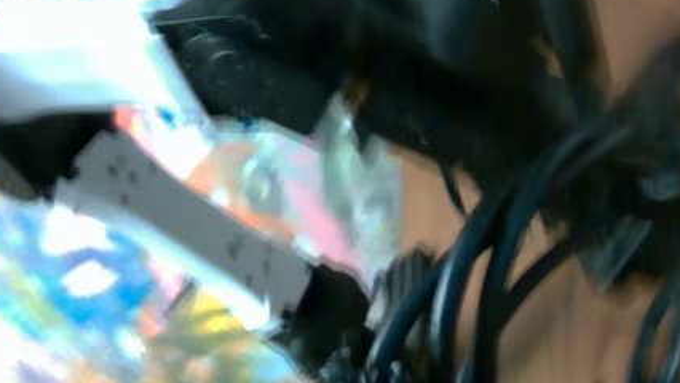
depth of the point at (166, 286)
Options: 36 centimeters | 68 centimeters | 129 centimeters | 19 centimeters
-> 129 centimeters
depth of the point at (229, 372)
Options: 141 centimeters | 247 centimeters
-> 141 centimeters
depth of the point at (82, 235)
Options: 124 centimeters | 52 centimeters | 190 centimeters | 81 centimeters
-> 124 centimeters
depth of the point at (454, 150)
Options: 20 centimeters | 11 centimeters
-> 20 centimeters
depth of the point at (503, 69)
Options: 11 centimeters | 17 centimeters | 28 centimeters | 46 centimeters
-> 17 centimeters
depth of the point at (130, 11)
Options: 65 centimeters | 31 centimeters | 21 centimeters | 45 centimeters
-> 21 centimeters
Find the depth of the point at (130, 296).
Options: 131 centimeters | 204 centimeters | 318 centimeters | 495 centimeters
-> 131 centimeters
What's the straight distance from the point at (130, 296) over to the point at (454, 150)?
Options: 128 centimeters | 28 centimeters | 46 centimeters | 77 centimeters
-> 128 centimeters
